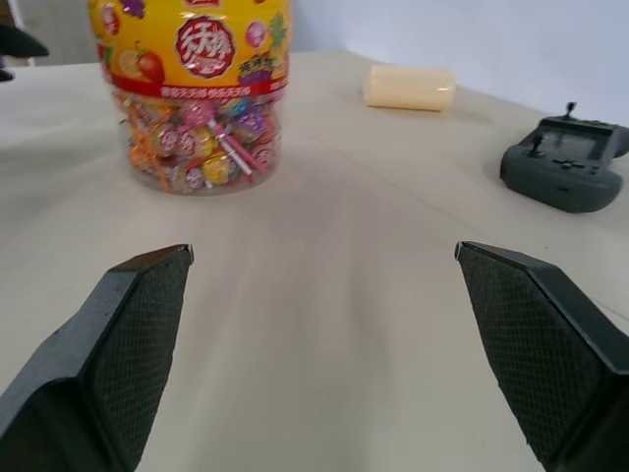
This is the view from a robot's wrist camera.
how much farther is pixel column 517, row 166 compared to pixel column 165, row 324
269 mm
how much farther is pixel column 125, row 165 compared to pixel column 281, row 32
66 mm
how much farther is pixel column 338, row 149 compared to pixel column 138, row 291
350 mm
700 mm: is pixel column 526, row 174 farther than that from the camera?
no
